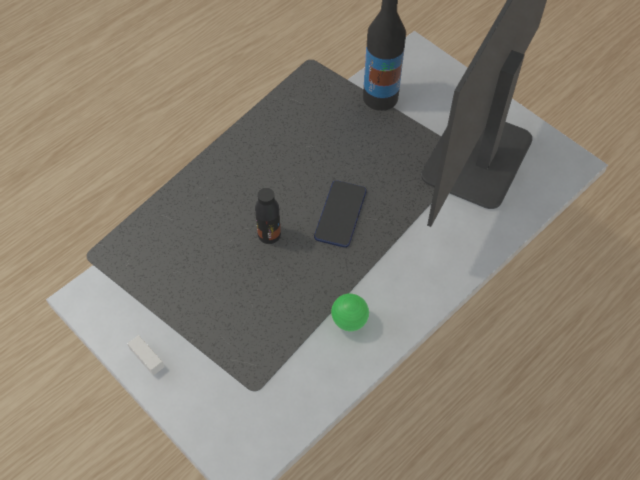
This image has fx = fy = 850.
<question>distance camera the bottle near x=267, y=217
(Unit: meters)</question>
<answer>approximately 1.53 meters</answer>
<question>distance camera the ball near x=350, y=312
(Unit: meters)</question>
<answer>approximately 1.46 meters</answer>
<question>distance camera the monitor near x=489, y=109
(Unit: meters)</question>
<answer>approximately 1.56 meters</answer>
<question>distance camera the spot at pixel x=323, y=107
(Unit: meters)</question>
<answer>approximately 1.79 meters</answer>
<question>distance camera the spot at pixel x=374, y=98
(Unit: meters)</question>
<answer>approximately 1.76 meters</answer>
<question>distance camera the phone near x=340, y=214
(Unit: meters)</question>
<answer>approximately 1.63 meters</answer>
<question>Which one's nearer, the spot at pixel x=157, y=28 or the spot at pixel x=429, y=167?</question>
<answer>the spot at pixel x=429, y=167</answer>
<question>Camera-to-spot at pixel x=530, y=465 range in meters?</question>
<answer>approximately 2.08 meters</answer>
